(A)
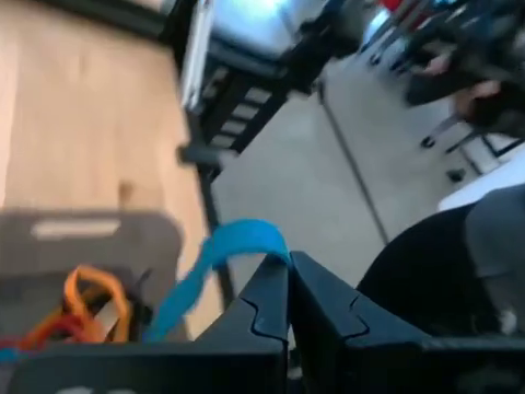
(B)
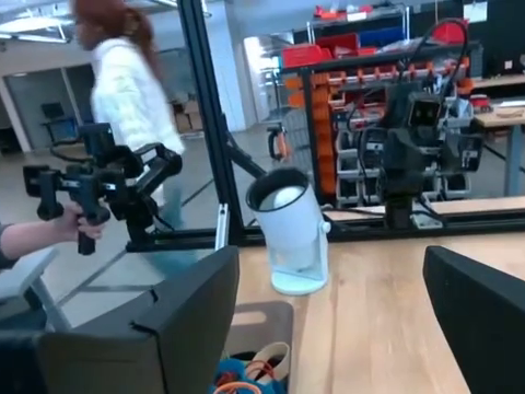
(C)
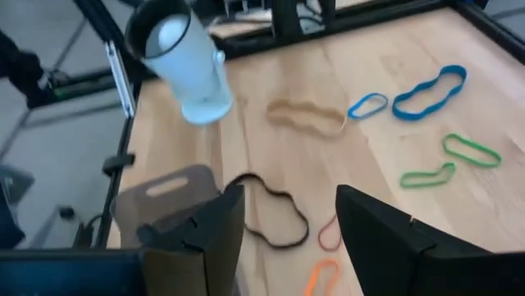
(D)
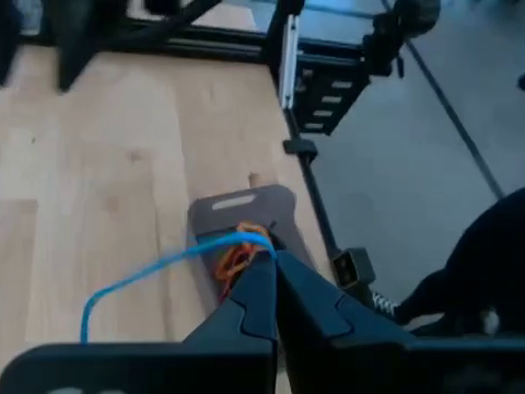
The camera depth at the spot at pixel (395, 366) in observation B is 421 mm.
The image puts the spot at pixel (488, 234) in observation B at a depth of 662 mm.
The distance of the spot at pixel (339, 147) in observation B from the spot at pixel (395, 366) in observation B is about 2014 mm.
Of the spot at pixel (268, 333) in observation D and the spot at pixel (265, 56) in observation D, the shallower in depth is the spot at pixel (268, 333) in observation D.
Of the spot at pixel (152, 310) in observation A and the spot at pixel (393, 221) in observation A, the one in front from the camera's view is the spot at pixel (152, 310) in observation A.
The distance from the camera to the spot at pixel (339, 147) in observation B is 2329 mm.
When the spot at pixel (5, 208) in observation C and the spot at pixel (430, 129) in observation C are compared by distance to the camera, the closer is the spot at pixel (430, 129) in observation C.
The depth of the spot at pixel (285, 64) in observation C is 566 mm.
